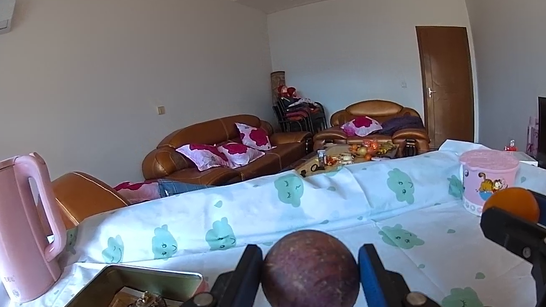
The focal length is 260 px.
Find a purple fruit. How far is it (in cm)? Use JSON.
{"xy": [309, 270], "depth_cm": 9.9}
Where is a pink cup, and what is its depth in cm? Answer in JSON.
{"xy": [489, 170], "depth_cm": 29.2}
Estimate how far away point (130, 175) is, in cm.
199.1
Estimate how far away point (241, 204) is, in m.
0.361
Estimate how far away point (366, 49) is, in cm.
369.2
